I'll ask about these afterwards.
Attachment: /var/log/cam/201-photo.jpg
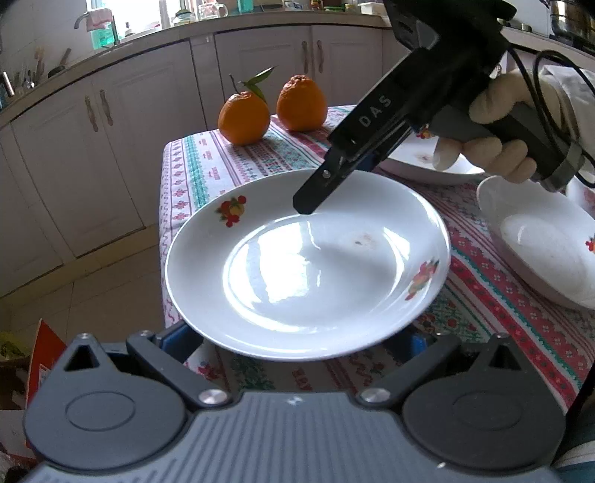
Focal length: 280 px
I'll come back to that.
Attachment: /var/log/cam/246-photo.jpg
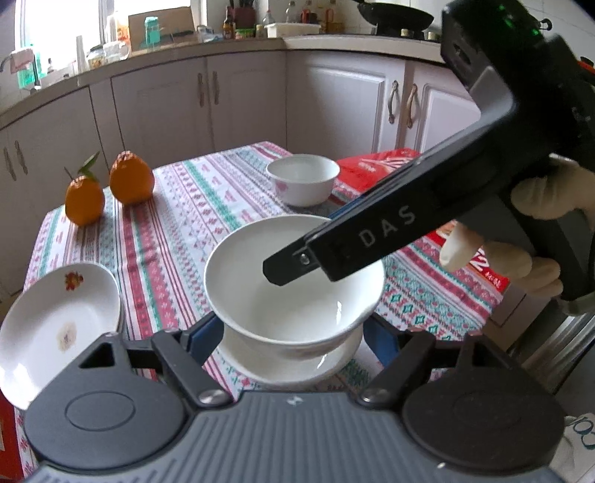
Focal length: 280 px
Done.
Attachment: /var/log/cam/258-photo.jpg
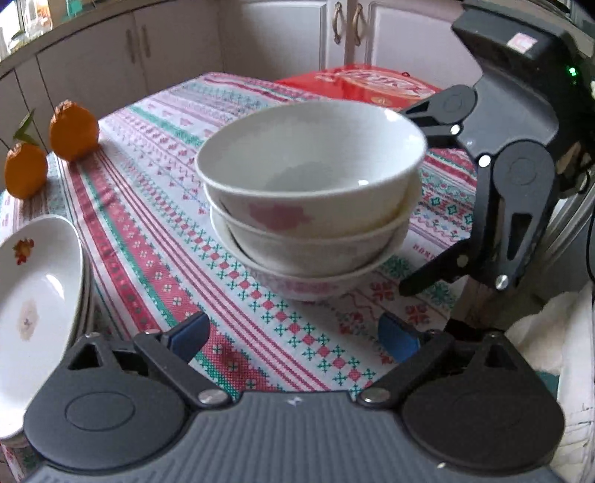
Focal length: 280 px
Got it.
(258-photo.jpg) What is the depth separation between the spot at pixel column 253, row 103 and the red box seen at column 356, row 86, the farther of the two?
8.1 cm
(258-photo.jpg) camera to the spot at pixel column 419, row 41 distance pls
52.2 cm
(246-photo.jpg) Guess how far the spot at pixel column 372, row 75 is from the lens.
74.7 cm
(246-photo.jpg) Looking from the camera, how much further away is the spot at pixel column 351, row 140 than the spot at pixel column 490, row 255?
84.4 cm
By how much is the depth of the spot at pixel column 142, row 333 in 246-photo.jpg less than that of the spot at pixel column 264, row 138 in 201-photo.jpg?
17.0 cm
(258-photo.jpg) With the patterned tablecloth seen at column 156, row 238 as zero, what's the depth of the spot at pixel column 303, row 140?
-3.9 cm
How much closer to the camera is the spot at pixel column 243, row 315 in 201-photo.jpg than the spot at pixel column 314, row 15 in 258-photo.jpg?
47.7 cm
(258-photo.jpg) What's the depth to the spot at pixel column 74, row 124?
26.0 cm
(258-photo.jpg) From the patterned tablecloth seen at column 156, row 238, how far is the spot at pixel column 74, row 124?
25.8 cm
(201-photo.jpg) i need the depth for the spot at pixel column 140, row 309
90.5 cm
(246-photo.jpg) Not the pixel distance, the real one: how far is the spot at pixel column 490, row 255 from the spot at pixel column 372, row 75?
86.0 cm
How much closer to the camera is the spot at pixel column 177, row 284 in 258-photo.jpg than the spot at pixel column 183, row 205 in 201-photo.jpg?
9.8 cm
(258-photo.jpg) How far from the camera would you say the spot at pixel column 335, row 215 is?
9.4 cm
